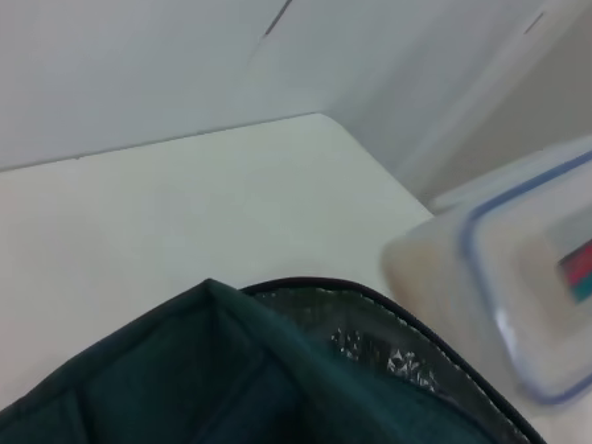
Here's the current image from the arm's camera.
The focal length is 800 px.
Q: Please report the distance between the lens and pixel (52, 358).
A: The depth of pixel (52, 358) is 416 mm.
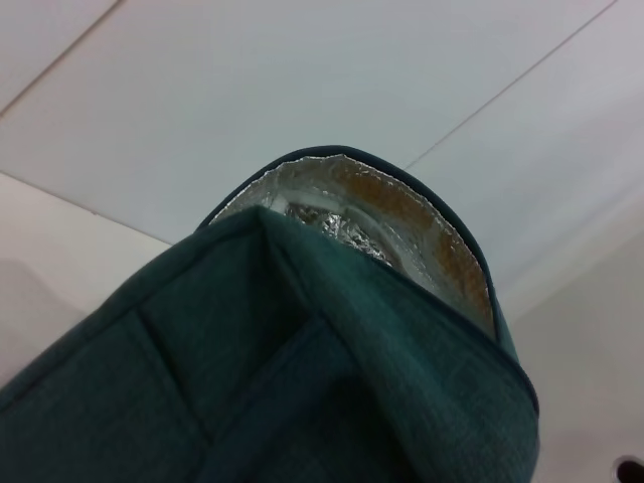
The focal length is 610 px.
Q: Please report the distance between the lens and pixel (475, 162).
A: The depth of pixel (475, 162) is 742 mm.
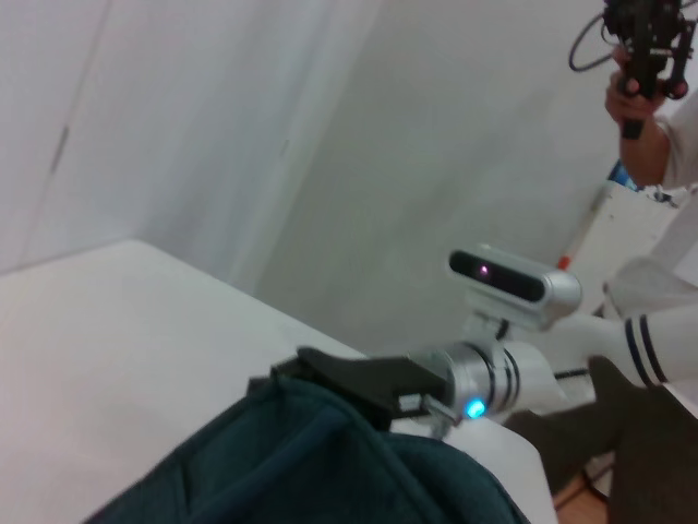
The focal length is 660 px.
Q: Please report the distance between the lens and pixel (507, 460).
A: The depth of pixel (507, 460) is 761 mm.
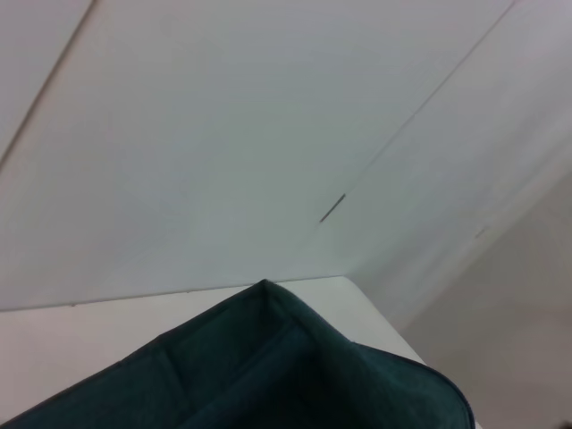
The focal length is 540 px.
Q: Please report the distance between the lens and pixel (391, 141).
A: The depth of pixel (391, 141) is 568 mm.
